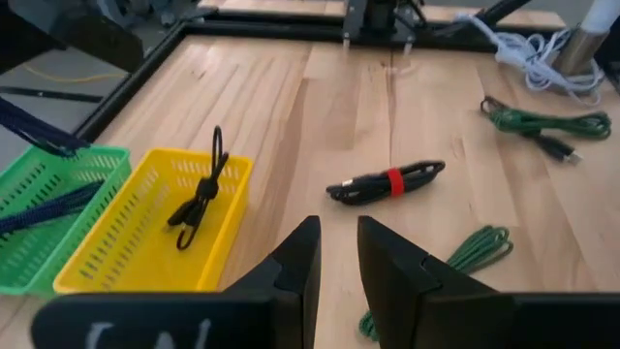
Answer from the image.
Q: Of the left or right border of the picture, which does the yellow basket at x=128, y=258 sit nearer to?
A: Left.
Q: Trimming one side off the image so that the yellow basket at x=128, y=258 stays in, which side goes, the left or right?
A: Right.
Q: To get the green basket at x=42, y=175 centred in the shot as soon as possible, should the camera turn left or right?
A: Left.
